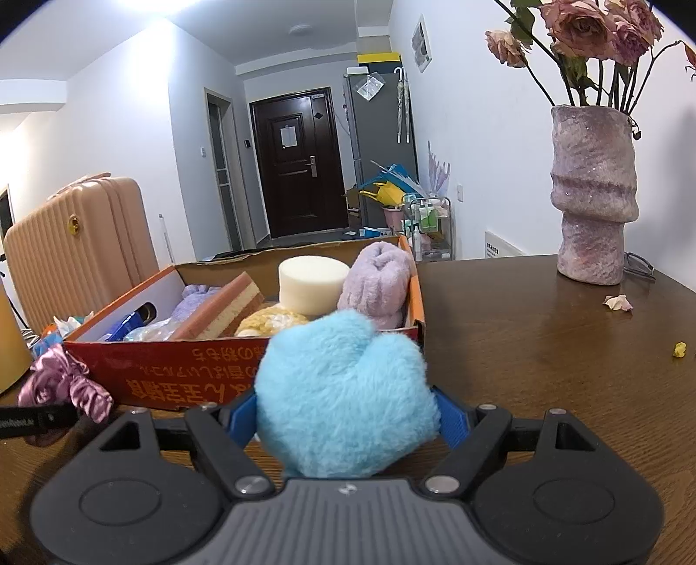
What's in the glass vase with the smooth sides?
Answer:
The vase isn't smooth glass but a rough, pinkish-grey one, and it holds dusty-pink flowers.
Estimate how far from the lens the cream foam round seen at (x=311, y=283) is. I need it in centimeters. Answer in JSON.
Answer:
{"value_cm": 25.5}
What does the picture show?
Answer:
A gripper holds a fluffy light-blue item in front of an open box of soft things on a dark wooden table, with a vase of flowers, a suitcase and a dark door beyond.
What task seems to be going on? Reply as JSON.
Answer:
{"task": "moving a fluffy light-blue item into or out of a box on a table"}
What's the distance to point (x=126, y=161) from the camera position? I need it in centimeters. Answer in JSON.
Answer:
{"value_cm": 215.2}
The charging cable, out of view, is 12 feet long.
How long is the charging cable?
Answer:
12 feet
The red cardboard box seen at (x=174, y=374) nearer to the lens than the fluffy light-blue plush seen at (x=344, y=391)? Answer in JSON.
Answer:
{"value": false}
